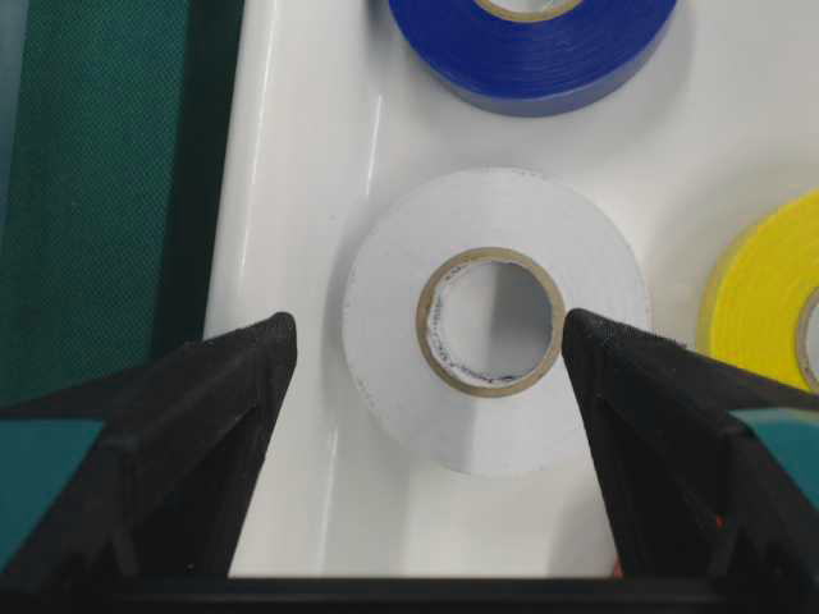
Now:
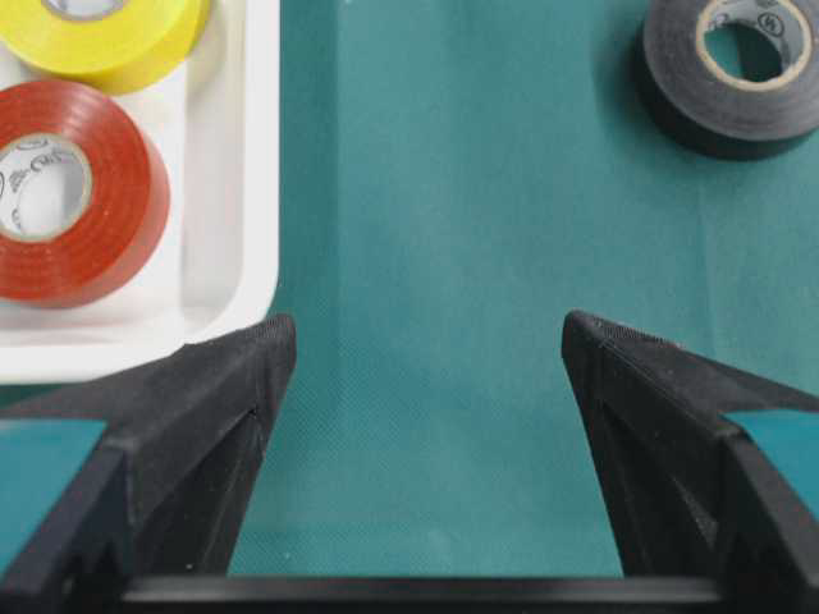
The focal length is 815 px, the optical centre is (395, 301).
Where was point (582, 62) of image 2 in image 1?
out of view
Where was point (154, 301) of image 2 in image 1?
out of view
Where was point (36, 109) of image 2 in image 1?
hidden
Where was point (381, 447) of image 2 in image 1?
out of view
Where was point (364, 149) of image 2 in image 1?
out of view
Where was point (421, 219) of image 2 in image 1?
out of view
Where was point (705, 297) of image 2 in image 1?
out of view
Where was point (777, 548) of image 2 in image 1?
on the gripper
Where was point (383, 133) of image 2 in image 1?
out of view
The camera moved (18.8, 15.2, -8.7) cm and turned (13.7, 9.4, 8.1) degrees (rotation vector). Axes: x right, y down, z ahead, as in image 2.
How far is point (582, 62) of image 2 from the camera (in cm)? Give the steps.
In image 1: out of view, so can't triangulate
Depth ~ 28.4 cm
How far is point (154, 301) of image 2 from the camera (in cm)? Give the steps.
In image 1: out of view, so can't triangulate
Depth ~ 27.1 cm
